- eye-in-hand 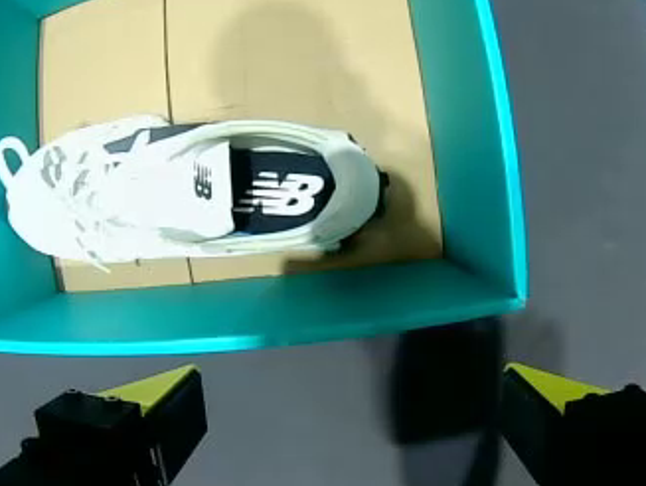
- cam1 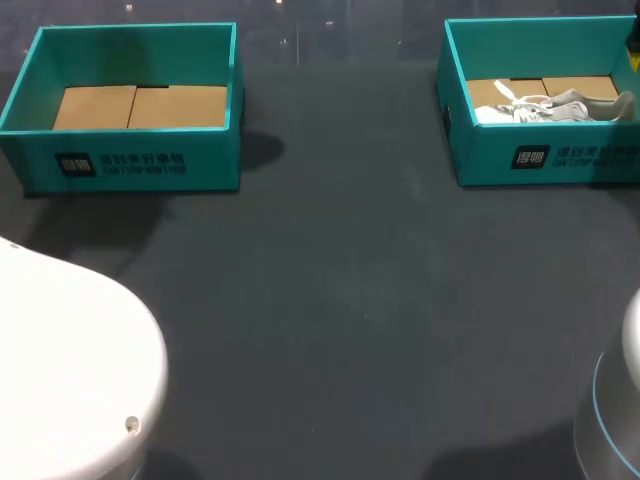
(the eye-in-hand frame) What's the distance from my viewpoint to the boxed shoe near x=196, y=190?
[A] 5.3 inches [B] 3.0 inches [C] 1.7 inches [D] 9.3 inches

[D] 9.3 inches

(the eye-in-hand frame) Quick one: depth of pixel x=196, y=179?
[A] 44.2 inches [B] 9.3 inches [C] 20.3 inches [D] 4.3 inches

[B] 9.3 inches

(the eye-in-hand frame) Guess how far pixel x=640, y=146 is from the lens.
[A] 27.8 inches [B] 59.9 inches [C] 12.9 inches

[C] 12.9 inches

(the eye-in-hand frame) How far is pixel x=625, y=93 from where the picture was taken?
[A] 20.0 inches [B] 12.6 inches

[B] 12.6 inches

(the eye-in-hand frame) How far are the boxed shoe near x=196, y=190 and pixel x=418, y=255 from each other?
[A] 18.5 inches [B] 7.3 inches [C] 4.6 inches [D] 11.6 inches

[B] 7.3 inches

